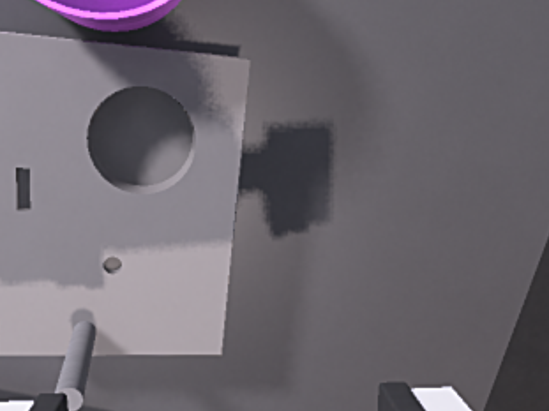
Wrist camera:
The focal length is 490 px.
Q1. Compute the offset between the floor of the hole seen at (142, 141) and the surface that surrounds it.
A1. 14 millimeters.

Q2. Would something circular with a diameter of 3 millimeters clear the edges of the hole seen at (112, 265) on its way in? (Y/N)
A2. Y.

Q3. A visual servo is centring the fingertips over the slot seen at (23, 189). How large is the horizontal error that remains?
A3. 67 millimeters.

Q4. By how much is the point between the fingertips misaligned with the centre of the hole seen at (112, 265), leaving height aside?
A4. 29 millimeters.

